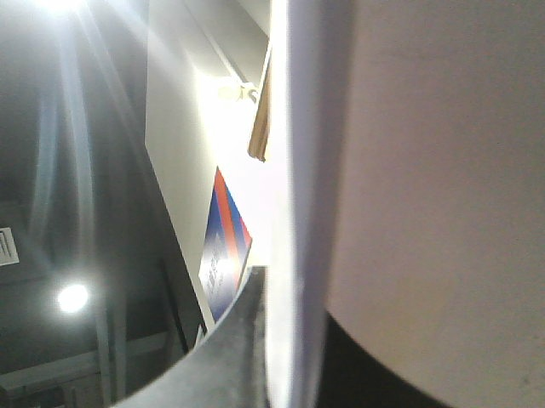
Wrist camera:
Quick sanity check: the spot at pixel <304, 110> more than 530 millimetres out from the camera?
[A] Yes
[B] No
[B]
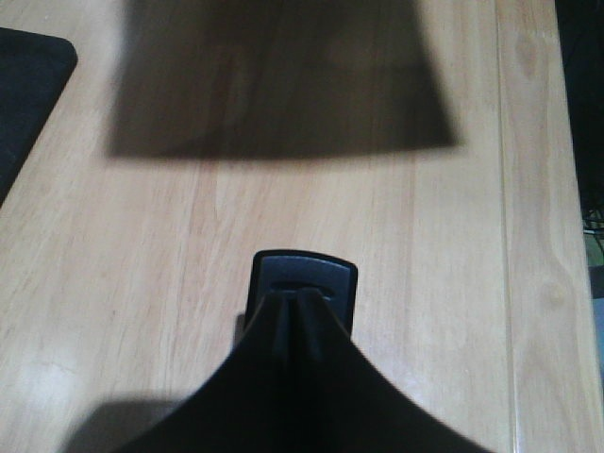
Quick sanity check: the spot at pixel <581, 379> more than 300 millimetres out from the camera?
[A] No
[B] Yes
[A]
